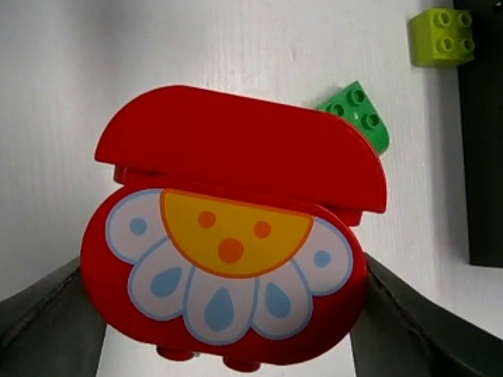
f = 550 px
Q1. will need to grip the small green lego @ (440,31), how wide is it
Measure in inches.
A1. 1.4 inches.

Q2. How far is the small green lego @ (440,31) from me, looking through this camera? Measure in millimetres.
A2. 339 millimetres.

